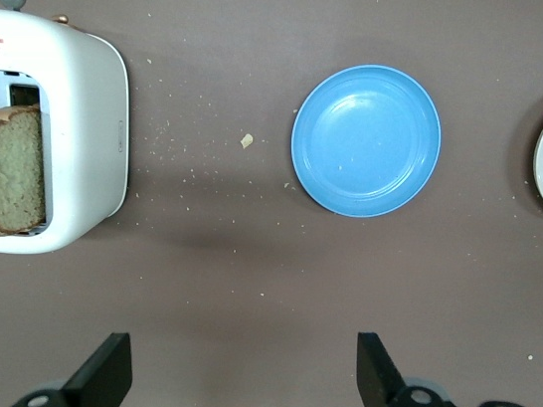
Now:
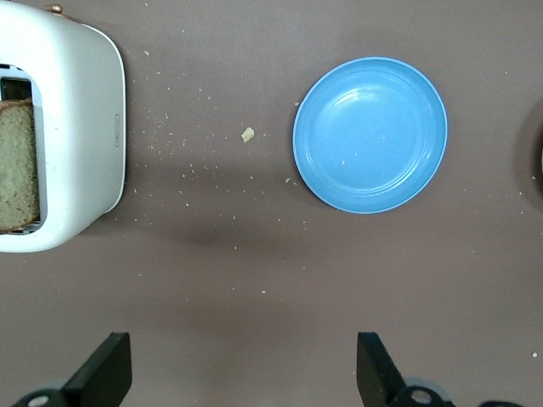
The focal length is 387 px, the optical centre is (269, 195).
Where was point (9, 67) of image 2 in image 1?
[18, 74]
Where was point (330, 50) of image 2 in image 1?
[327, 58]
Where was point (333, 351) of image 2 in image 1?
[331, 354]
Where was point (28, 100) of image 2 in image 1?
[36, 106]
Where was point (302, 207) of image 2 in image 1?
[300, 211]
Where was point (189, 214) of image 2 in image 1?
[190, 218]
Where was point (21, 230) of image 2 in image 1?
[27, 232]
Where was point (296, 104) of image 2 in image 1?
[294, 111]
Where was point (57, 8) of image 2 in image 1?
[63, 18]
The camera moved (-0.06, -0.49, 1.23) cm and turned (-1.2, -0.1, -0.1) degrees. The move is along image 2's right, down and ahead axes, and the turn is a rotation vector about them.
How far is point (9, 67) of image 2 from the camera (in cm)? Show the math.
In image 1: (18, 74)
Lens distortion: small
With the camera's turn undone = (18, 74) rotated by (1.2, 0.1, 0.1) degrees = (17, 65)
Shift in x = 17 - 9 = 8 px, too small to triangulate
Estimated depth ≈ 32.2 cm
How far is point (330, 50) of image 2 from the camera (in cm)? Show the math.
In image 1: (327, 58)
Lens distortion: small
With the camera's turn undone = (327, 58) rotated by (1.2, 0.1, 0.1) degrees = (328, 49)
Shift in x = 328 - 330 = -2 px, too small to triangulate
Estimated depth ≈ 48.0 cm
